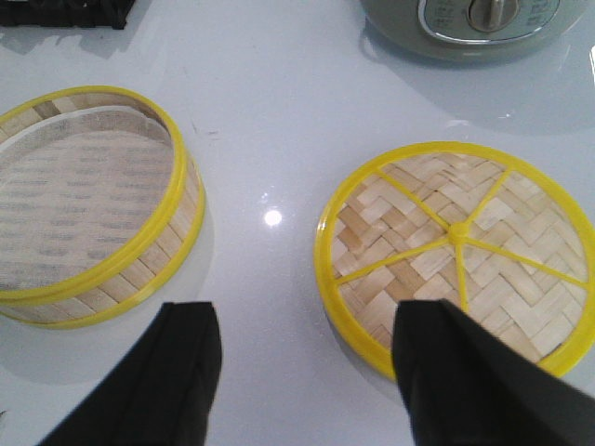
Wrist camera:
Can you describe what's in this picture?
A round bamboo basket and a woven disc with spoke-like strips lie on a pale tabletop, with part of a grey-green appliance at the top and dark gripper fingers at the bottom.
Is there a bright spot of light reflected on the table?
Yes, near the middle.
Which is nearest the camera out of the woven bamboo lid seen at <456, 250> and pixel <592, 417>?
pixel <592, 417>
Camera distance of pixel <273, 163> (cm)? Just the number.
45.7
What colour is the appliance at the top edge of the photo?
It is grey-green.
